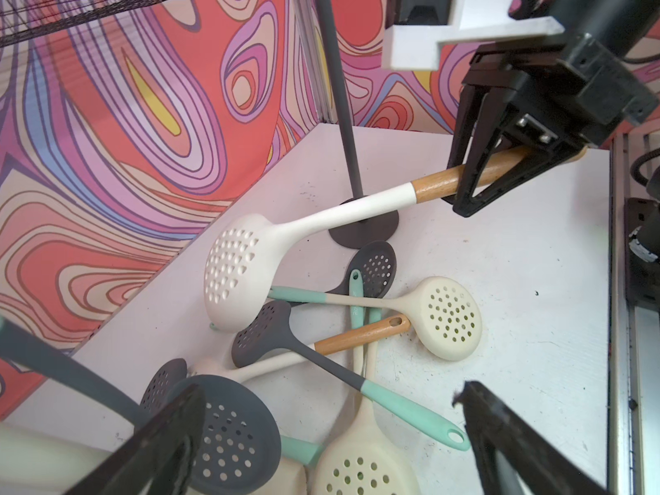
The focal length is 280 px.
<question>How far from the camera would you say point <463, 251> is?</question>
<answer>0.451 meters</answer>
<question>Let me know the depth of point <609, 365>.</question>
<answer>0.317 meters</answer>
<question>What is the distance between the camera and point <366, 57>?</question>
<answer>0.741 meters</answer>
<question>Is point <61, 71> located more distant from the camera compared to point <625, 326>?</question>
<answer>Yep</answer>
<question>From this vantage point, how far off is point <64, 319>?</question>
<answer>0.497 meters</answer>
<question>Where along the depth axis is point <73, 38>, counting from the camera?</question>
<answer>0.423 meters</answer>
